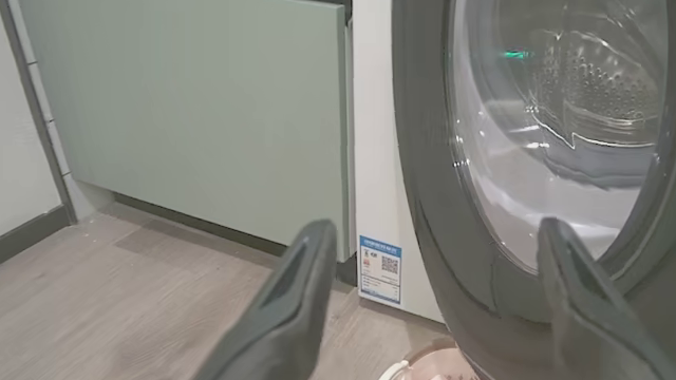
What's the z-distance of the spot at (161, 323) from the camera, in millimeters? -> The camera is 873 mm from the spot at (161, 323).
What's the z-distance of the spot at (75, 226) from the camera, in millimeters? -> The camera is 1120 mm from the spot at (75, 226).
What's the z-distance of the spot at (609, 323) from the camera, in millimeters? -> The camera is 72 mm from the spot at (609, 323).
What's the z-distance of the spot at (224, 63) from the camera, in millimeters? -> The camera is 736 mm from the spot at (224, 63).
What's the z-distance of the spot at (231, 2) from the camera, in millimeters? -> The camera is 676 mm from the spot at (231, 2).
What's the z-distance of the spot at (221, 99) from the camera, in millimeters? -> The camera is 773 mm from the spot at (221, 99).
